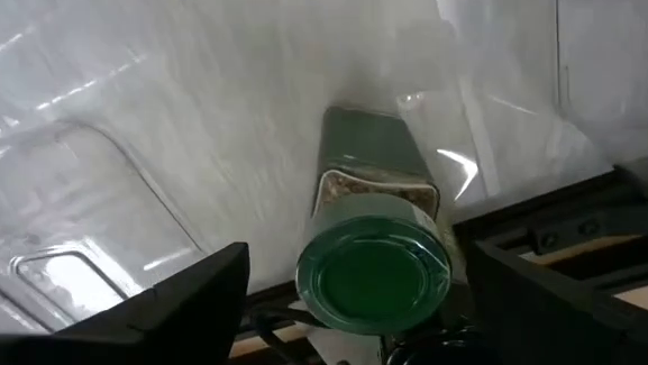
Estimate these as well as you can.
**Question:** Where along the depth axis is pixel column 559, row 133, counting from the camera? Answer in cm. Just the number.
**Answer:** 19.5

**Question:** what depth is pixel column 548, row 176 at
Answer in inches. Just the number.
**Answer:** 8.2

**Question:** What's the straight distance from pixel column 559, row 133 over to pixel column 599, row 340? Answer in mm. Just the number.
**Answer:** 167

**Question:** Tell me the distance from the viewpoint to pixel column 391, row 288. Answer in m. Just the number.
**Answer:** 0.107

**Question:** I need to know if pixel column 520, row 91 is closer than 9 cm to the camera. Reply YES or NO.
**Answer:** NO

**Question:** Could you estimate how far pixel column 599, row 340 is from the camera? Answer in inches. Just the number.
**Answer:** 2.4

